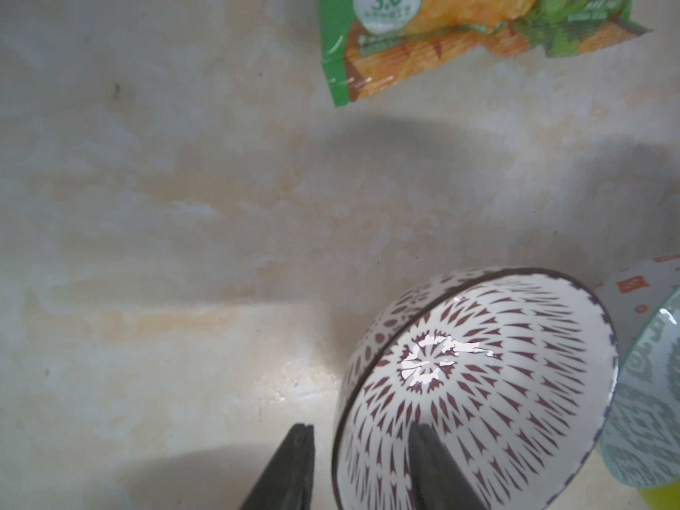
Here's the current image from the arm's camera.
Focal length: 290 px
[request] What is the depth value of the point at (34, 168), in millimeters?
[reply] Looks like 98 mm.
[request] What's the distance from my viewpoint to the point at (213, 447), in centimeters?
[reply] Looks like 14 cm.
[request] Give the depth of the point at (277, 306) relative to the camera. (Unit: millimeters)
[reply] 127 mm.
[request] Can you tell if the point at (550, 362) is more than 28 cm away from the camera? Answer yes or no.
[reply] No
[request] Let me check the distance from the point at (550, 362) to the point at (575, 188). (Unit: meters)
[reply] The distance is about 0.09 m.
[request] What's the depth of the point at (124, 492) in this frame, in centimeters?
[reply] 13 cm from the camera.
